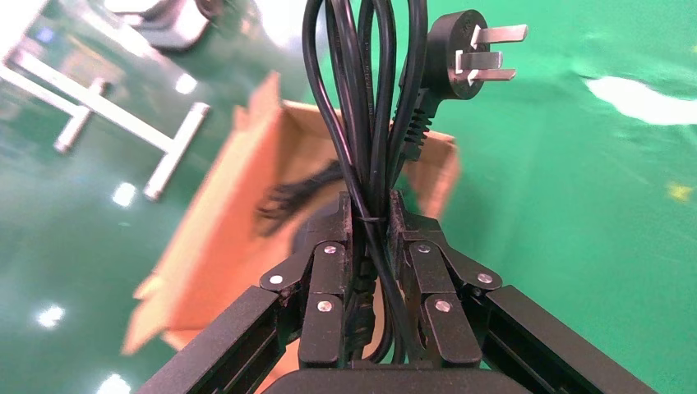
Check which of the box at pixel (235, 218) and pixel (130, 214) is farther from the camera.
Pixel (130, 214)
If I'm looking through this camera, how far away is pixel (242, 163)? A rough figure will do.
Approx. 35 cm
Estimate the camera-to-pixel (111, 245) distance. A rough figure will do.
Approx. 48 cm
